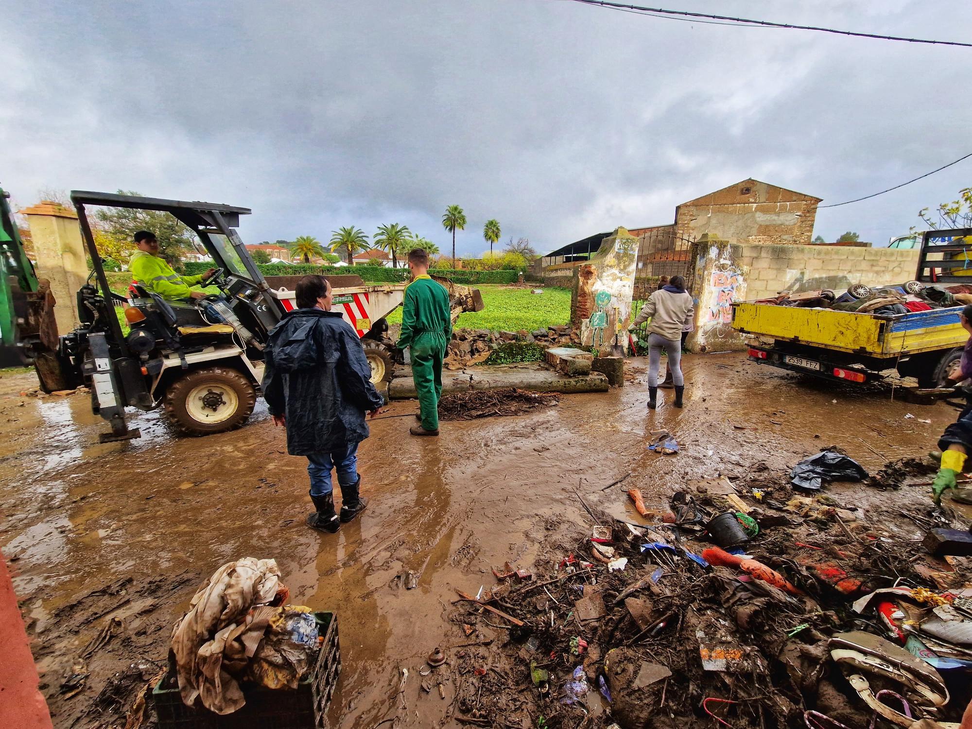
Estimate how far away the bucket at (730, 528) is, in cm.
281.4
